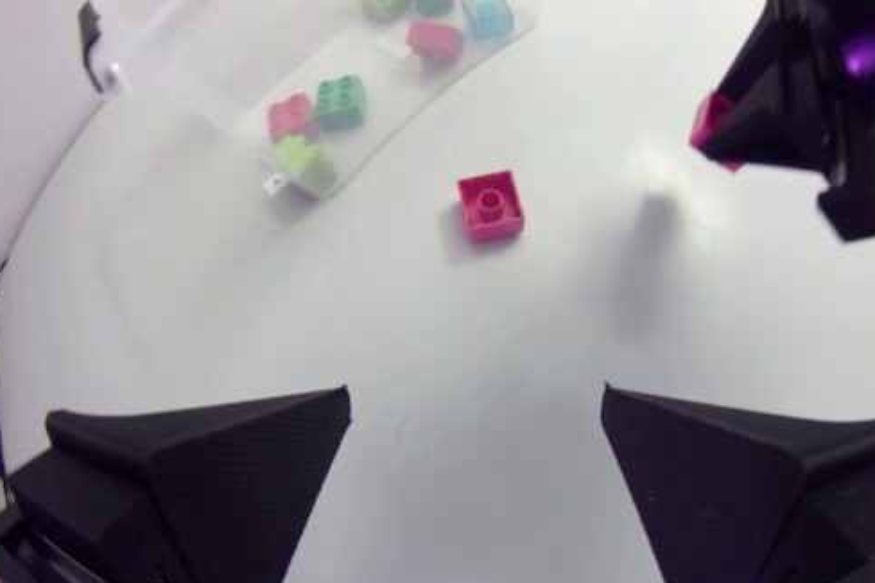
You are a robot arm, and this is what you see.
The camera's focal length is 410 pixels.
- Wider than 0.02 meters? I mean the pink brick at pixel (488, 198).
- Yes
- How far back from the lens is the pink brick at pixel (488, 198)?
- 22.3 centimeters
